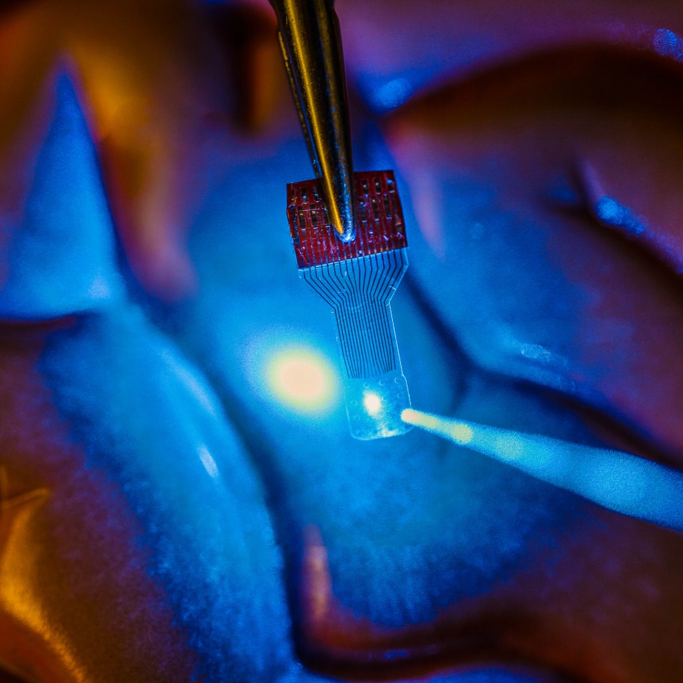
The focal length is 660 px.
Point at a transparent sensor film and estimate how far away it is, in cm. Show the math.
Location: (359, 293)
Endpoints: (355, 175), (381, 435)
Apparent size = √((381 − 355)² + (435 − 175)²) = 261 px
Real size ≈ 2.2 cm
Depth = focal length × real size ÷ apparent size = 660 × 2.2 ÷ 261 = 5.6 cm
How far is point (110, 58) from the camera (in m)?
0.051
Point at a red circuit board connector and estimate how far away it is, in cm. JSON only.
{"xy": [367, 223], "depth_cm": 4.9}
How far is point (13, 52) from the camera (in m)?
0.050
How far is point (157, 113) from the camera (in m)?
0.053
